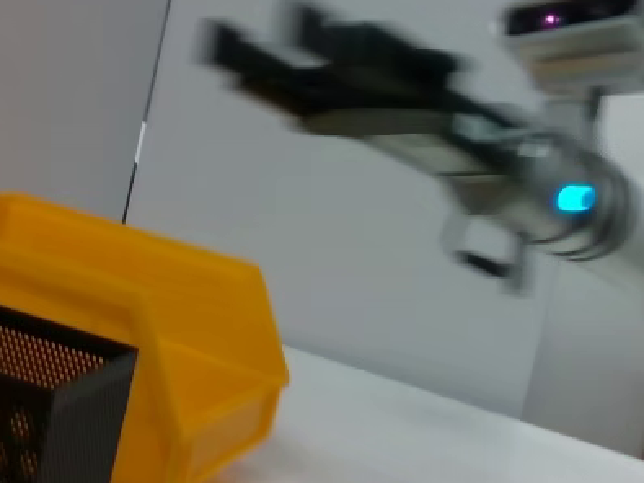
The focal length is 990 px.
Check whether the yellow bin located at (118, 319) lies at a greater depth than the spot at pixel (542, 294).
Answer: No
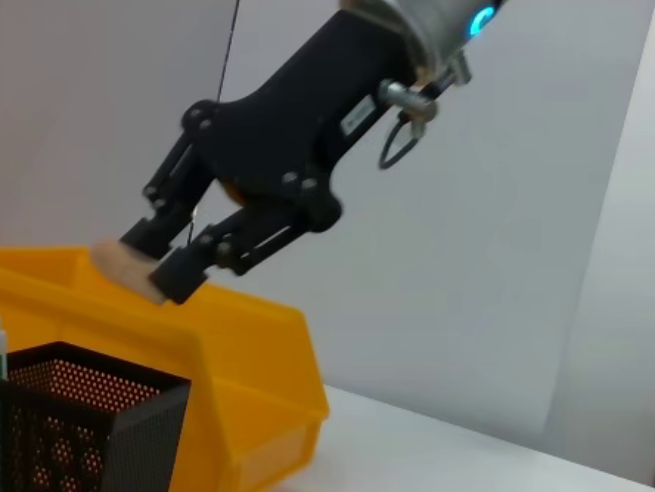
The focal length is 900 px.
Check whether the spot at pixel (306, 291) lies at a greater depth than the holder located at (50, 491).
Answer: Yes
